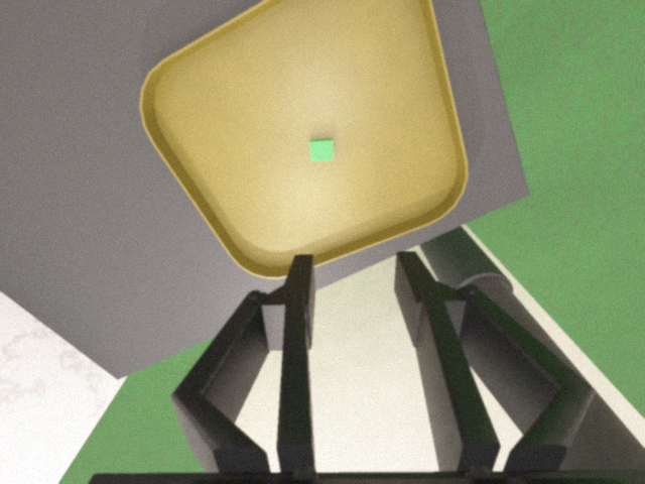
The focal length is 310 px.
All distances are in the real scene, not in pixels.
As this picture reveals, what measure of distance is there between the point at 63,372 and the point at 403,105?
2.177 feet

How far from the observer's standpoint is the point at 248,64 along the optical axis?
0.333m

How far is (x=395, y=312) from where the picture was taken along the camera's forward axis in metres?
0.812

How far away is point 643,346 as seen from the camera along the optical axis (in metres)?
1.509

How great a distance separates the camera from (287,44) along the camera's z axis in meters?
0.324

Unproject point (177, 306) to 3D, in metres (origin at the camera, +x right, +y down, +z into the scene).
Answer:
(-0.233, 0.103, 0.499)

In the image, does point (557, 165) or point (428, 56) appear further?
point (557, 165)

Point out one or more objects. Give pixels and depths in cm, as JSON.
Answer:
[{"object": "tray", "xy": [297, 94], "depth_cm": 34.7}, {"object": "block", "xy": [321, 149], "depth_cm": 36.4}]

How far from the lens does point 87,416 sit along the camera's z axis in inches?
20.41

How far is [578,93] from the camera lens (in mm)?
979

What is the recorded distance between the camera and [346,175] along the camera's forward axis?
39.1 cm

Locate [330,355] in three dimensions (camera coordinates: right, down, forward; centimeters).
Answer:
(2.0, 29.6, 80.9)

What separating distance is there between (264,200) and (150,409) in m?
1.940

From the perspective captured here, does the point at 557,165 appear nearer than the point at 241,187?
No

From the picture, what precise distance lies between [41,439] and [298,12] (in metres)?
0.666

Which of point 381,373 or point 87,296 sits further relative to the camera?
point 381,373

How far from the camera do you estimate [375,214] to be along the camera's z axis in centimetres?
41.6

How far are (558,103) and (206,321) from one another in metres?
1.211
